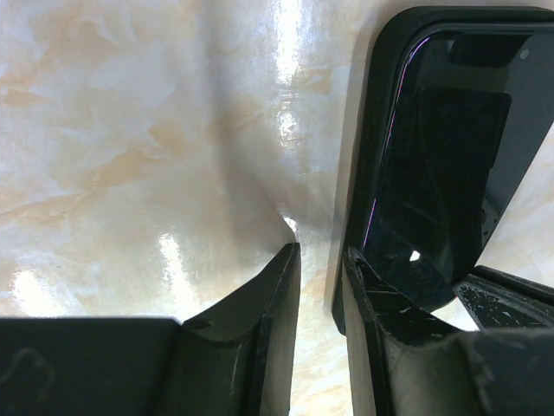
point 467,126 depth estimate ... 0.12 m
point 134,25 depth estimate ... 0.09 m
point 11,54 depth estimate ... 0.09 m
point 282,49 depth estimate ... 0.10 m
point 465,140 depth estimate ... 0.12 m
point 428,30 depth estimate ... 0.10 m
